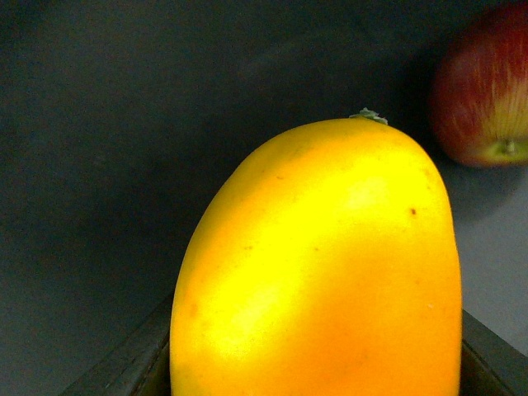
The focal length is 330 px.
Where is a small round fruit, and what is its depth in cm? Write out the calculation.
Pixel: (482, 82)
Edge pixels: (478, 21), (478, 166)
Apparent size = 166 − 21 = 145 px
Physical size ≈ 6.9 cm
Depth = focal length × physical size / apparent size = 330 × 6.9 / 145 = 15.7 cm
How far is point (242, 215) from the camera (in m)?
0.065
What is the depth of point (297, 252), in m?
0.061
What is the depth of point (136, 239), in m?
0.242
